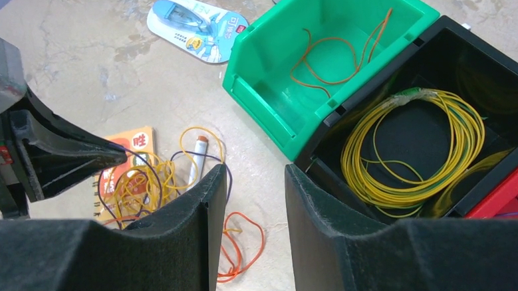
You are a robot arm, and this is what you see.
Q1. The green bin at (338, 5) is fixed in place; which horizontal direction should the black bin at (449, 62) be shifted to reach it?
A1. left

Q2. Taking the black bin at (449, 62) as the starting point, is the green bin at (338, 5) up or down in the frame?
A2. up

